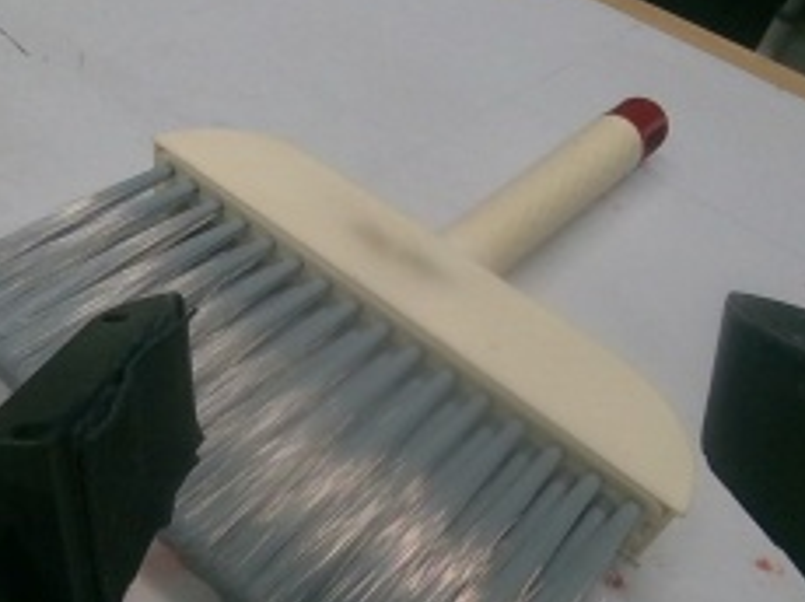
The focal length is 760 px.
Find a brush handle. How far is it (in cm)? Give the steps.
Pixel: (533, 204)
Edges: (542, 158), (582, 207)
Size in the image = √((582 - 542)² + (207 - 158)²) = 63 px
Real size ≈ 2.0 cm
Distance from the camera = focal length · real size / size in the image = 760 · 2.0 / 63 = 24.1 cm
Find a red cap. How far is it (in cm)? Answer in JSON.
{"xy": [635, 110], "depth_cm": 27.9}
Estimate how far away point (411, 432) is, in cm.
16.1
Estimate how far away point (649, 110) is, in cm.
28.3
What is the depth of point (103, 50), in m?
0.28
